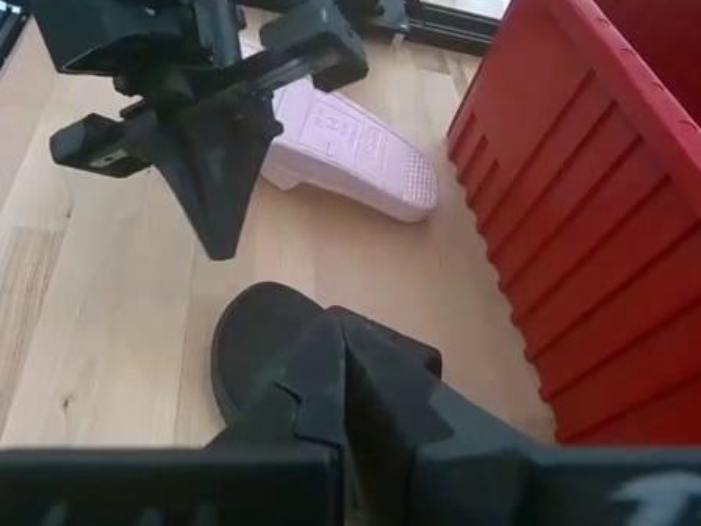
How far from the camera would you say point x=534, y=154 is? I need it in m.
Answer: 0.410 meters
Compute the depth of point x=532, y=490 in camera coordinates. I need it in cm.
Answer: 3.9 centimeters
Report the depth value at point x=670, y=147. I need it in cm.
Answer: 27.7 centimeters
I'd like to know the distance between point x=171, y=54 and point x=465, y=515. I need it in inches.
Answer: 10.0 inches
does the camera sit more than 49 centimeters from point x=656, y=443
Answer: Nope
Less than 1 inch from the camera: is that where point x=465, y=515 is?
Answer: Nope
